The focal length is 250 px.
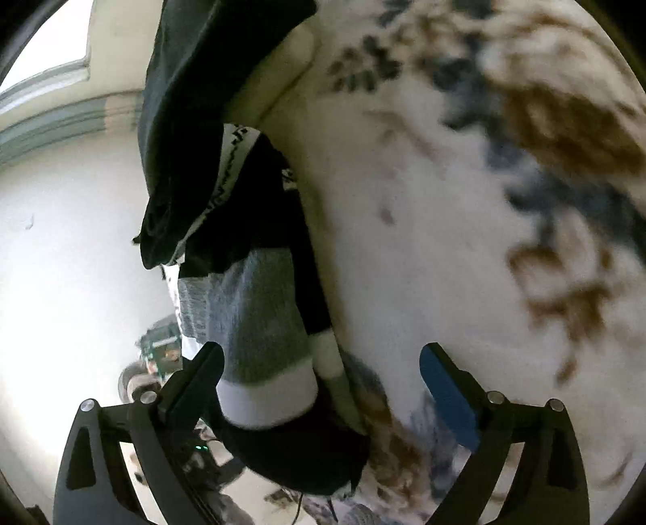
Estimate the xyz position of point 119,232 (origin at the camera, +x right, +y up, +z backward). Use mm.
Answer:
(-1391, 301, -1282)

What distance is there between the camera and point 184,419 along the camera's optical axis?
2.78 inches

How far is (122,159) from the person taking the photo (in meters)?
1.258

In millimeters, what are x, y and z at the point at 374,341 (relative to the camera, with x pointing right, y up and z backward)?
(42, -51, -184)

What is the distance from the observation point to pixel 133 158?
132.7cm

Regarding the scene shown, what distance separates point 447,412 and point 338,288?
135 mm

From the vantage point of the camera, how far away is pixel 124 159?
4.170ft

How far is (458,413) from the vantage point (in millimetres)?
70

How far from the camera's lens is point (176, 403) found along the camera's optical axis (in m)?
0.069

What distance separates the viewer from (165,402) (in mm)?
67

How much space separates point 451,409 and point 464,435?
0.56 inches

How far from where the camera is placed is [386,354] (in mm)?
177

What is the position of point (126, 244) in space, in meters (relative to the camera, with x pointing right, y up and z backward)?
(-1.336, 0.213, -1.319)

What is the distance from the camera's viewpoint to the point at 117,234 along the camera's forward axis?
50.12 inches
